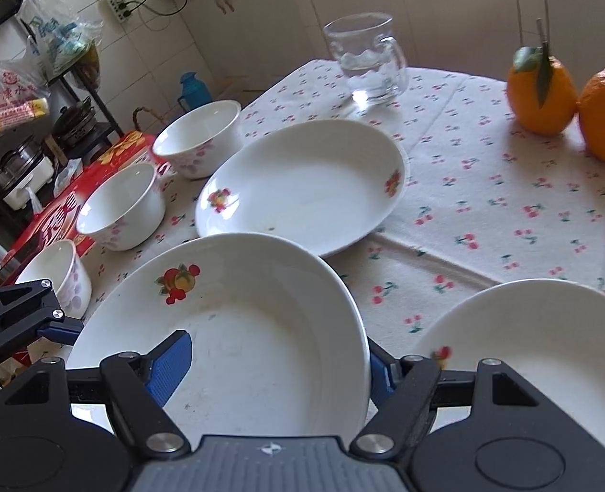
Prompt: Work out how far pixel (311, 161) is from the camera's viewpoint. Round it.
Response: The camera is 34 cm from pixel (311, 161).

Prompt: What depth would a depth sensor at the camera report for pixel (61, 43)? Round it.
Response: About 86 cm from the camera.

Prompt: How far away from the viewer does pixel (280, 74) sit? Round it.
Response: Depth: 152 cm.

Prompt: What is the true 3D distance from pixel (553, 97) to pixel (358, 184)? Round it.
Response: About 20 cm, straight-line.

Prompt: Pixel (477, 311) farther than pixel (349, 394) by? Round it.
Response: Close to 6 cm.

Prompt: Compute the depth of pixel (358, 184) in camera coordinates. Round it.
Response: I'd say 31 cm.

